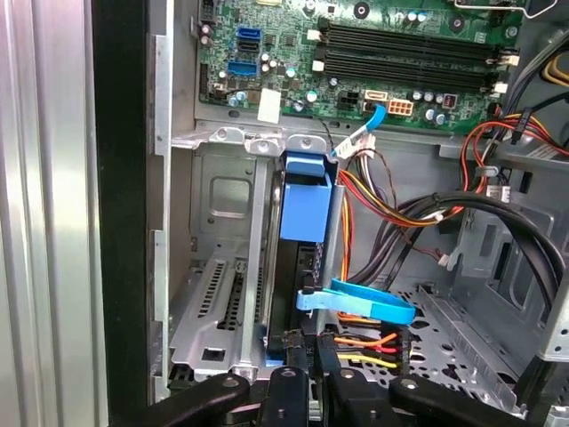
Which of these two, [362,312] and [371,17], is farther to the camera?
[371,17]

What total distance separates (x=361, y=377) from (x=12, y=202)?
348mm

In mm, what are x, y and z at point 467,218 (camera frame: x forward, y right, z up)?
(266, 139, -1)

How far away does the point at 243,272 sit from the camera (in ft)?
0.99

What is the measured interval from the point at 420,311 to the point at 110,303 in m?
0.25

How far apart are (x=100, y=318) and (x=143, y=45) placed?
1.013 ft

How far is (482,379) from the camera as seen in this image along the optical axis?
0.22 meters

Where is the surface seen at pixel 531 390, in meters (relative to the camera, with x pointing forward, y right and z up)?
(0.203, 0.144, -0.101)

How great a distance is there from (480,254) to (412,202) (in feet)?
0.23

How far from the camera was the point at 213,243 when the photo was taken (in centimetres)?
32.7

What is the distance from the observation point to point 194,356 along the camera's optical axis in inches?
7.48

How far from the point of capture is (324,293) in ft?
0.55

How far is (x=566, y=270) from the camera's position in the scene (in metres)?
0.17

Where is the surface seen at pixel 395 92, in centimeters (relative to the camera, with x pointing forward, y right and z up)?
(27.9, 8.8, 10.0)

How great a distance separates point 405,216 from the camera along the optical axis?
0.853ft

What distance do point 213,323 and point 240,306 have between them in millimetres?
27

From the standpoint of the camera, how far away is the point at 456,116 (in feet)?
0.95

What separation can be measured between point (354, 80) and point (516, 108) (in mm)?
146

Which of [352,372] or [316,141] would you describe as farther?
[316,141]

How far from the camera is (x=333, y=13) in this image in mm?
266

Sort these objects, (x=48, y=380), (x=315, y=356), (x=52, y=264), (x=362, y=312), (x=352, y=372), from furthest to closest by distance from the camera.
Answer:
1. (x=48, y=380)
2. (x=52, y=264)
3. (x=362, y=312)
4. (x=315, y=356)
5. (x=352, y=372)

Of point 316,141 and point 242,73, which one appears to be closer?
point 316,141

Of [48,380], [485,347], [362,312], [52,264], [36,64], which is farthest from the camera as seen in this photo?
[48,380]
